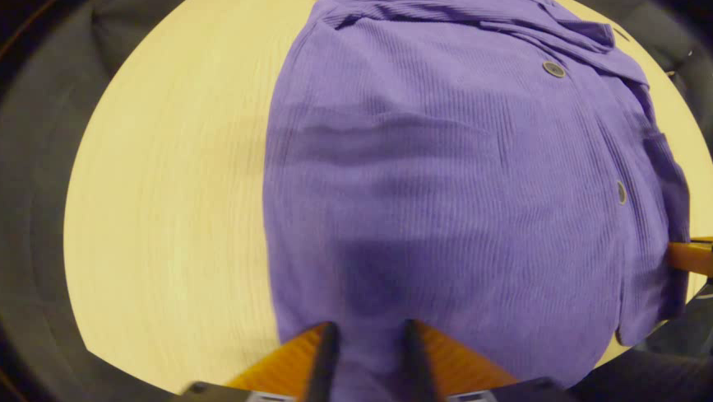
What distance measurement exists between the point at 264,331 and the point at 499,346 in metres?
0.14

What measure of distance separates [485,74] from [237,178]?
0.20 meters

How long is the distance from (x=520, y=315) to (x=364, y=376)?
102 mm

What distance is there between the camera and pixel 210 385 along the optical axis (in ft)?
0.21

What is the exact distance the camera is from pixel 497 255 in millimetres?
128

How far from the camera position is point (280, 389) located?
0.239ft

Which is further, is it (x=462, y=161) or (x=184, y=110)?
(x=184, y=110)

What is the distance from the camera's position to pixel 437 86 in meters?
0.16

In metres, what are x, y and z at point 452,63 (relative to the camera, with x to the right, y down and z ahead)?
(0.072, -0.123, 0.169)

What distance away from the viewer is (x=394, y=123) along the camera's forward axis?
15.5 centimetres

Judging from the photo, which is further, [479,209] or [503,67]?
[503,67]

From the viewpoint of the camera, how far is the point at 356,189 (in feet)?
0.48

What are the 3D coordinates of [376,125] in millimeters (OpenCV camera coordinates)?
(12, -53, 156)

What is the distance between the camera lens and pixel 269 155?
0.16 metres

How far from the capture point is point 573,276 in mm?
119

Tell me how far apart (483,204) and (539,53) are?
0.20 metres
